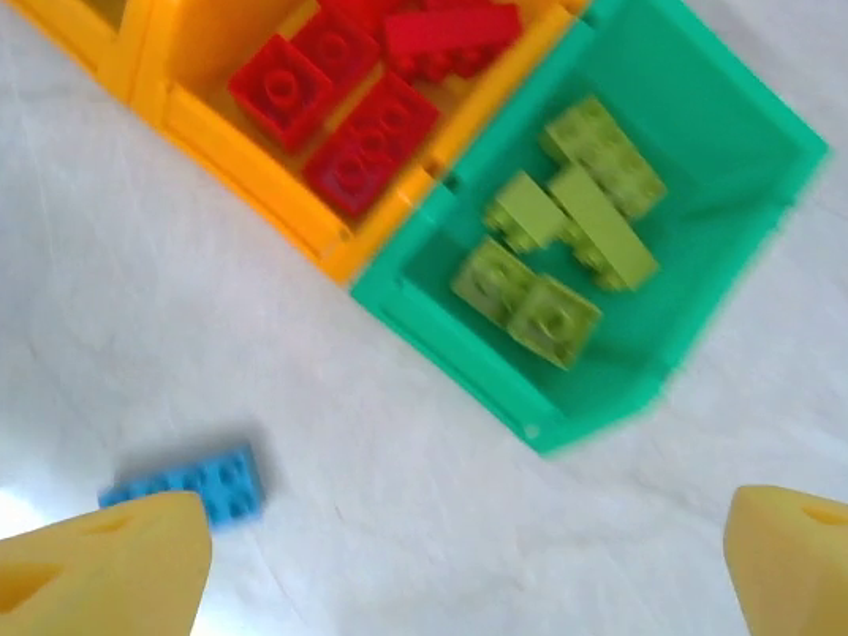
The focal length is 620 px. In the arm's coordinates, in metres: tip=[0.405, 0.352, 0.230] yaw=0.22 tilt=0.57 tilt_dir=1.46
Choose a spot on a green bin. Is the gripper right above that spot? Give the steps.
Green bin: at (677, 119)
Where the gripper would land: (370, 393)
Error right in the picture: about 0.144 m
Error up in the picture: about 0.132 m
Picture right, in the arm's axes = (cos(yaw), sin(yaw)) = (cos(0.22), sin(0.22)) = (0.976, 0.218)
Picture up, in the arm's axes = (-sin(yaw), cos(yaw)) = (-0.218, 0.976)
Move = error right * picture right + error up * picture up = 0.144 * (0.976, 0.218) + 0.132 * (-0.218, 0.976) = (0.112, 0.160) m
Target = tip + move = (0.405, 0.352) + (0.112, 0.160) = (0.517, 0.512) m
Length of the move = sqrt(0.112^2 + 0.160^2) = 0.195 m
Lined up (within 0.02 m)? 0.195 >= 0.02, so no
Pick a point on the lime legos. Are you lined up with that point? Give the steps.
Lime legos: at (567, 230)
Where the gripper would land: (370, 393)
Error right in the picture: about 0.090 m
Error up in the picture: about 0.077 m
Picture right, in the arm's axes = (cos(yaw), sin(yaw)) = (cos(0.22), sin(0.22)) = (0.976, 0.218)
Picture up, in the arm's axes = (-sin(yaw), cos(yaw)) = (-0.218, 0.976)
Move = error right * picture right + error up * picture up = 0.090 * (0.976, 0.218) + 0.077 * (-0.218, 0.976) = (0.071, 0.095) m
Target = tip + move = (0.405, 0.352) + (0.071, 0.095) = (0.476, 0.447) m
Length of the move = sqrt(0.071^2 + 0.095^2) = 0.119 m
Lined up (within 0.02 m)? 0.119 >= 0.02, so no
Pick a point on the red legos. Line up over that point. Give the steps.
Red legos: at (382, 128)
Where the gripper would land: (370, 393)
Error right in the picture: about 0.003 m
Error up in the picture: about 0.123 m
Picture right, in the arm's axes = (cos(yaw), sin(yaw)) = (cos(0.22), sin(0.22)) = (0.976, 0.218)
Picture up, in the arm's axes = (-sin(yaw), cos(yaw)) = (-0.218, 0.976)
Move = error right * picture right + error up * picture up = 0.003 * (0.976, 0.218) + 0.123 * (-0.218, 0.976) = (-0.024, 0.121) m
Target = tip + move = (0.405, 0.352) + (-0.024, 0.121) = (0.381, 0.473) m
Length of the move = sqrt((-0.024)^2 + 0.121^2) = 0.123 m
Already lined up (within 0.02 m)? 0.123 >= 0.02, so no
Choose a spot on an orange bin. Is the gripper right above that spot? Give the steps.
Orange bin: at (217, 16)
Where the gripper would land: (370, 393)
Error right in the picture: about -0.066 m
Error up in the picture: about 0.156 m
Picture right, in the arm's axes = (cos(yaw), sin(yaw)) = (cos(0.22), sin(0.22)) = (0.976, 0.218)
Picture up, in the arm's axes = (-sin(yaw), cos(yaw)) = (-0.218, 0.976)
Move = error right * picture right + error up * picture up = -0.066 * (0.976, 0.218) + 0.156 * (-0.218, 0.976) = (-0.098, 0.138) m
Target = tip + move = (0.405, 0.352) + (-0.098, 0.138) = (0.307, 0.490) m
Length of the move = sqrt((-0.098)^2 + 0.138^2) = 0.169 m
Lined up (within 0.02 m)? 0.169 >= 0.02, so no
